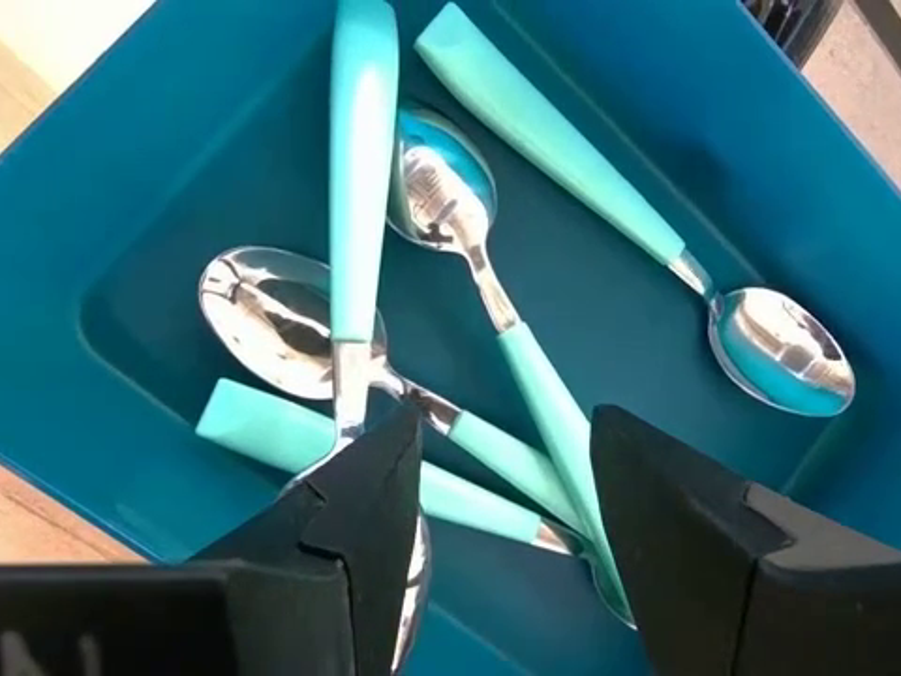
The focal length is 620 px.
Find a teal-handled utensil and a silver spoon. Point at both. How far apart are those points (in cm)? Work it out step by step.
Teal-handled utensil: pixel (779, 355), depth ≈ 21.4 cm
Silver spoon: pixel (263, 290), depth ≈ 16.5 cm
Offset in the image plane ≈ 16.6 cm
Depth offset = 21.4 − 16.5 = 4.9 cm
Total distance = √(offset in the image plane² + depth offset²) = √(16.6² + 4.9²) = 17.3 cm
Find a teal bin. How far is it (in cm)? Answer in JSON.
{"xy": [42, 340], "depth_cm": 16.6}
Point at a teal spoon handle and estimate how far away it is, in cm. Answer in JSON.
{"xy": [254, 423], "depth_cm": 17.5}
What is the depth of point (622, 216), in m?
0.20
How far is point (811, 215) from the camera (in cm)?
19.3
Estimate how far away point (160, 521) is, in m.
0.14
